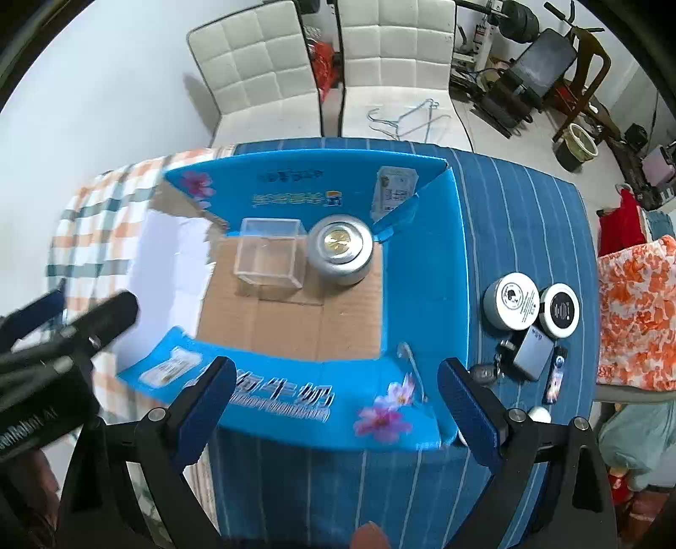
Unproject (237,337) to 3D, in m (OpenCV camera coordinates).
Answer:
(-0.123, 0.062, 0.308)

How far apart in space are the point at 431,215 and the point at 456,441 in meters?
0.267

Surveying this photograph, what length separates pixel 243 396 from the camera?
0.732ft

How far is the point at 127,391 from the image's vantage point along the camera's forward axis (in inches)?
12.30

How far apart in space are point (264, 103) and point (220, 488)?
114.6 cm

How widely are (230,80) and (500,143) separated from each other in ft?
4.670

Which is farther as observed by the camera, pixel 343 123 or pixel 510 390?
pixel 343 123

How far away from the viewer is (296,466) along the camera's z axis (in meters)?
0.272

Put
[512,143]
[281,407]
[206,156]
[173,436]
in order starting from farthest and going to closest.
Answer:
[512,143], [206,156], [281,407], [173,436]

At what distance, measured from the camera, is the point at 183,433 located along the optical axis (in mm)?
63

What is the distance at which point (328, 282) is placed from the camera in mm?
310

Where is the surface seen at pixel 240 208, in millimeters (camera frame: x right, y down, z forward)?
(-117, -98, 297)

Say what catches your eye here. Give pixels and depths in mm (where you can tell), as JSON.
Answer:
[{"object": "open blue cardboard box", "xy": [422, 270], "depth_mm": 237}, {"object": "round silver tin", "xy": [340, 249], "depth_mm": 257}, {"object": "silver lighter", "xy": [532, 352], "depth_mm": 242}, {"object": "clear plastic cube", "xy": [270, 251]}]

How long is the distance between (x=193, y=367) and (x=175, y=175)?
228 millimetres

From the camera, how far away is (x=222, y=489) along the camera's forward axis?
0.271 m

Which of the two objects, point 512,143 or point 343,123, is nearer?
point 343,123

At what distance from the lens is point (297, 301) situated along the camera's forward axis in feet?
1.018

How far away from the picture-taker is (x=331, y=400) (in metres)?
0.227
